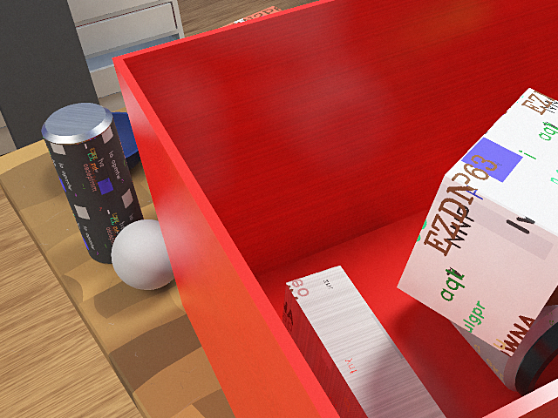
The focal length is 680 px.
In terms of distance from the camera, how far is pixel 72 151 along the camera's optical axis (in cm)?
50.8

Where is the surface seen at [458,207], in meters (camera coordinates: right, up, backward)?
(0.083, 0.001, -0.311)

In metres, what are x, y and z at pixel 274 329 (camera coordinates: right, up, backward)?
(-0.002, -0.043, -0.241)

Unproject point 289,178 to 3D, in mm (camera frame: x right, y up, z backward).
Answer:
(8, 23, -513)

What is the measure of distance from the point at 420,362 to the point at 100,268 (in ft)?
0.922

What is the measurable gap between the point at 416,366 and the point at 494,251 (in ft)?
0.631

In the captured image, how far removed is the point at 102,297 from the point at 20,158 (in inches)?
9.51

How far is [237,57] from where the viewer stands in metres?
0.434

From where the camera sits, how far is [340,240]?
578 millimetres

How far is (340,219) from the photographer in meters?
0.562

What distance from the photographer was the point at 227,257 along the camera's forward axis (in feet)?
0.894

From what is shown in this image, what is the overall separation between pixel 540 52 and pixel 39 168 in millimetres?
492

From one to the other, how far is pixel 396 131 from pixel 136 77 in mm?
213

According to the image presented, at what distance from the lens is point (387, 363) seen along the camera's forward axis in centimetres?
37.2

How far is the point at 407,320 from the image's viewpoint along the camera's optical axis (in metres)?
0.511

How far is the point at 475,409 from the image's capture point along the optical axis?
1.473ft

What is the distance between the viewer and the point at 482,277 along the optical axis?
321 mm
